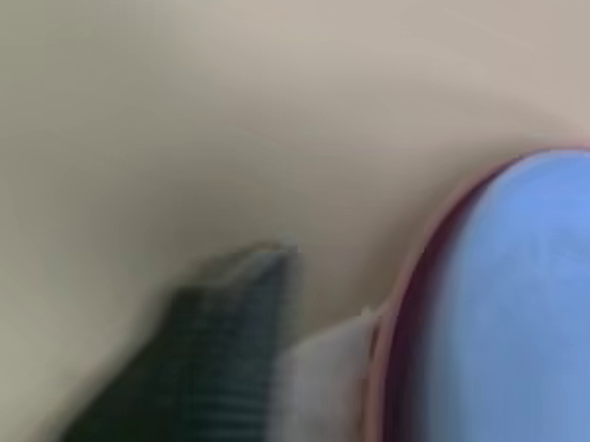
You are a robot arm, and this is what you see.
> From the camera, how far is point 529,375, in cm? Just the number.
18.7
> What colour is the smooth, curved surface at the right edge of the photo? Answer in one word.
Blue
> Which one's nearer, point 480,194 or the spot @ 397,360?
spot @ 397,360
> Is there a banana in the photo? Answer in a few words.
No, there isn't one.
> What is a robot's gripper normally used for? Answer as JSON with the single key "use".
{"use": "grasping and holding objects"}
